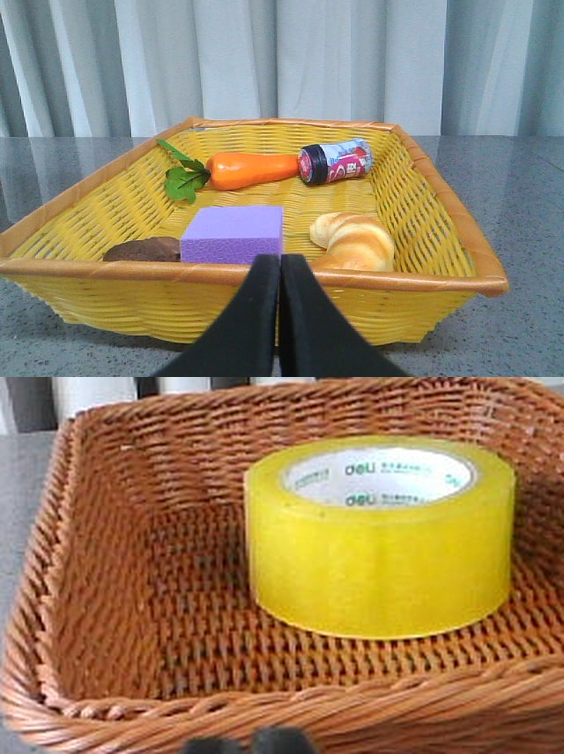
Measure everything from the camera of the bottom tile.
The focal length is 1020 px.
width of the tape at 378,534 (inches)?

approx. 4.1 in

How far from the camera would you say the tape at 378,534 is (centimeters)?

approx. 37.0 cm

